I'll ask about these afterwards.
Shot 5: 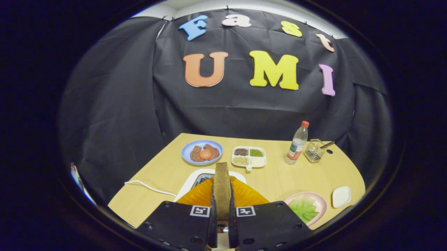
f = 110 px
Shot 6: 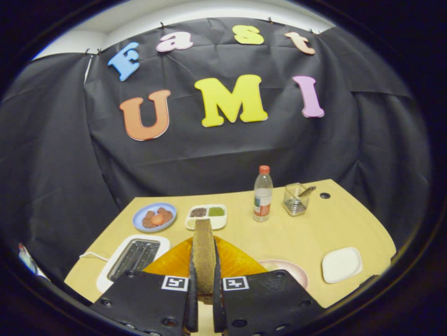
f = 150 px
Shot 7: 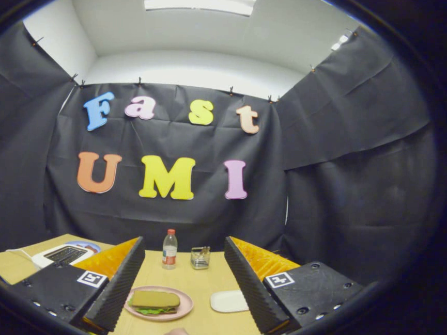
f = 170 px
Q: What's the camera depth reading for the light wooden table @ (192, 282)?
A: about 0.498 metres
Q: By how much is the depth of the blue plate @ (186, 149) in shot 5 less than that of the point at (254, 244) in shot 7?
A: 0.549 metres
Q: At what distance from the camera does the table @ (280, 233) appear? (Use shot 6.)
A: about 0.432 metres
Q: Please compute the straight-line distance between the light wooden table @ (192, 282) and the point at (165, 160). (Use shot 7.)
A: about 0.859 metres
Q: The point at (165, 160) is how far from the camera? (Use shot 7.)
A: about 1.060 metres
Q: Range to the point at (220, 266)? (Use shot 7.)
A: about 0.675 metres
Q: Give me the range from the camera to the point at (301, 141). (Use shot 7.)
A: about 1.095 metres
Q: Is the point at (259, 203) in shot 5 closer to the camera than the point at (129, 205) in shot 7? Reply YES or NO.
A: YES
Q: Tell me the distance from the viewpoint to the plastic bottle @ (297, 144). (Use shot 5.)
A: about 0.408 metres
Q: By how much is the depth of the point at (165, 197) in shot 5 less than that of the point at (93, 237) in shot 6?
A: 0.293 metres
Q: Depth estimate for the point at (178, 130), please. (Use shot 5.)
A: about 0.839 metres
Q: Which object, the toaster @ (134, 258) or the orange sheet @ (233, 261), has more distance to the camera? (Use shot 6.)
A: the toaster
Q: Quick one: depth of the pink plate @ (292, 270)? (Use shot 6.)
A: about 0.257 metres
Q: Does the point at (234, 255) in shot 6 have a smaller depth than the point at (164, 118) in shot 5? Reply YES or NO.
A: YES
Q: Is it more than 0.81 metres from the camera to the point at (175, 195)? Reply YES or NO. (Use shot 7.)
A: YES
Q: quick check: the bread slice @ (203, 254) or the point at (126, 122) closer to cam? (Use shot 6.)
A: the bread slice @ (203, 254)
